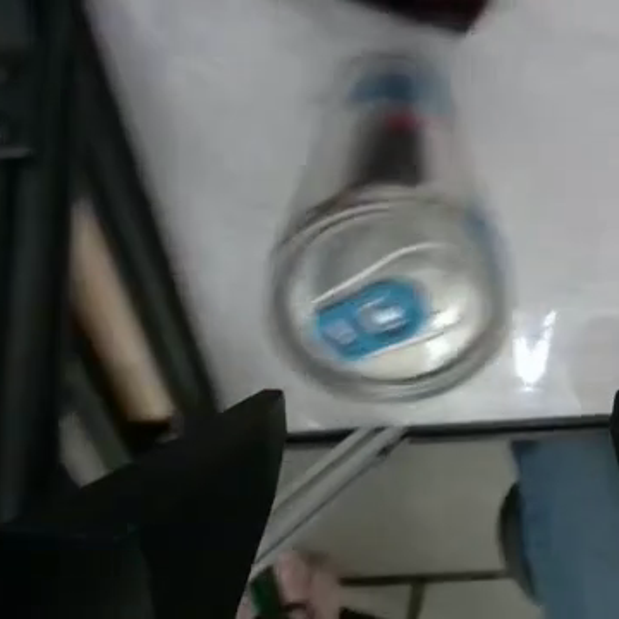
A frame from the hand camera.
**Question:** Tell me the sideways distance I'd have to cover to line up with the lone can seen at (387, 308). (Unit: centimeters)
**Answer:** Just about 1.1 cm to the left.

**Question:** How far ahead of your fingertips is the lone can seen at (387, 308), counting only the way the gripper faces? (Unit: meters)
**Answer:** 0.011 m or so.

